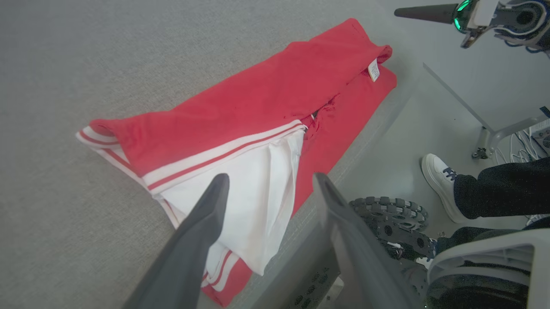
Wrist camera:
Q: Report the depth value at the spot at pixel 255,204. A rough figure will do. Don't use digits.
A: Nineteen centimetres.
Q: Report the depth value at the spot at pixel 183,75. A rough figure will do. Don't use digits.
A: Twenty-two centimetres.
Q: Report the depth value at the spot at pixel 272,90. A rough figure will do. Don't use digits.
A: Twenty-five centimetres.
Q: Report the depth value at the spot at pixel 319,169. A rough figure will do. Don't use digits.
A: Twenty-four centimetres.
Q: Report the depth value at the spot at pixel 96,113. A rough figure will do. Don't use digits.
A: Eighteen centimetres.
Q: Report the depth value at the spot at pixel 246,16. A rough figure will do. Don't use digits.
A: Twenty-nine centimetres.
